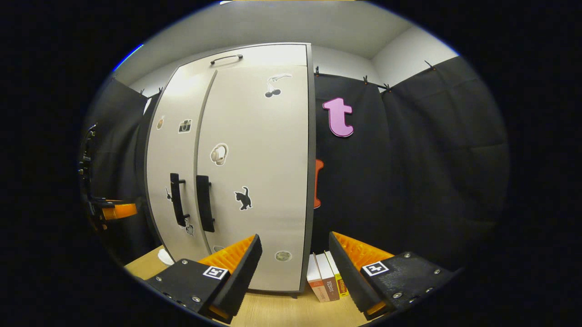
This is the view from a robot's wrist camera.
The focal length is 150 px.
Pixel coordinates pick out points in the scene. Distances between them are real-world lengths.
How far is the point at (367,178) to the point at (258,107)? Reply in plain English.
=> The distance is about 772 millimetres.
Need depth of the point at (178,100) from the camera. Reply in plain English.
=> The camera is 291 millimetres from the point at (178,100).
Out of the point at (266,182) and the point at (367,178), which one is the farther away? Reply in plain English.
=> The point at (367,178) is further away.
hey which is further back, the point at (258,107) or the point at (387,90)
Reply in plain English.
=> The point at (387,90).
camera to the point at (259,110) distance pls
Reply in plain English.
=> I'd estimate 305 millimetres.
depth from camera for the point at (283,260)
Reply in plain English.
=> Close to 300 millimetres.
